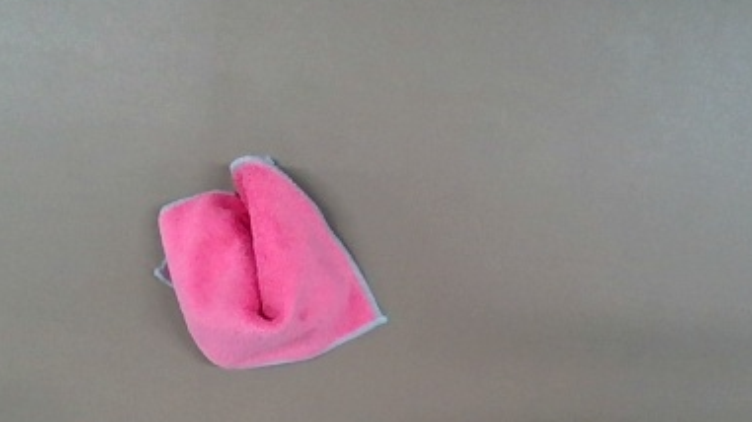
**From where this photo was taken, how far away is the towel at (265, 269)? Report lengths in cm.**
It's about 51.2cm away.

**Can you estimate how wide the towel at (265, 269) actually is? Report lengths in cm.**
Maybe 11.9cm.

